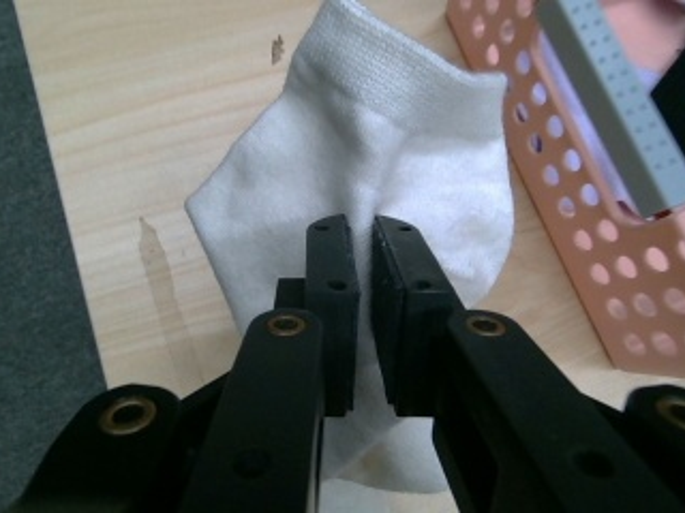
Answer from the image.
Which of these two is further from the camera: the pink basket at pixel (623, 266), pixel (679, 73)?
The more distant is pixel (679, 73).
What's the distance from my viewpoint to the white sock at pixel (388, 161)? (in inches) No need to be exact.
Looks like 5in.
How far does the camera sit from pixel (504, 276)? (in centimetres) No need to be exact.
Roughly 21cm from the viewpoint.
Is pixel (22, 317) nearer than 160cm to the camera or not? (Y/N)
Y.
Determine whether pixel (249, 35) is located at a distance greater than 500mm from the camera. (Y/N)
N.
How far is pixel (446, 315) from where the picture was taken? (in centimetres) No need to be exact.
8cm.
